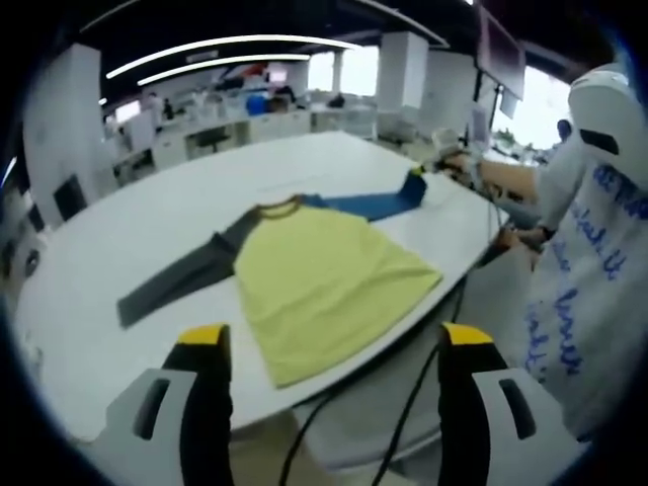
Distance of point 236,377 from the lens? Use meters. Digits only.

0.242

is point 174,241 further away than 0.7m from cam
True or false?

false

Along the viewing direction, how far away is point 399,306? Use meters. Digits only.

0.357

